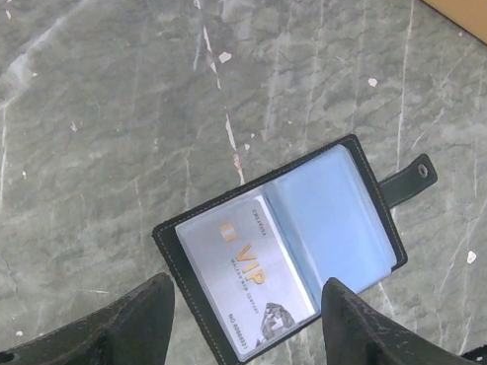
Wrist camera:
Q1. what length is the pale VIP credit card @ (x=232, y=242)
A1. 3.7 inches

Q2. What does the pale VIP credit card @ (x=232, y=242) measure across?
A2. 2.3 inches

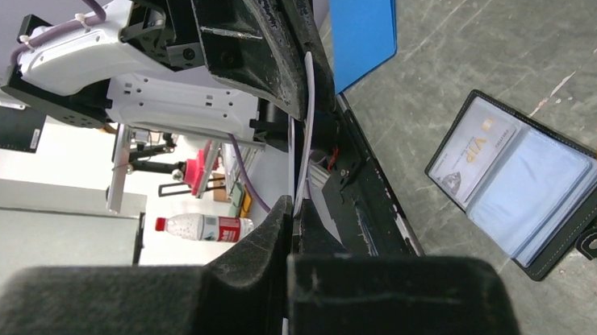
Q3. what length is the card @ (x=484, y=133)
A3. 3.7 inches

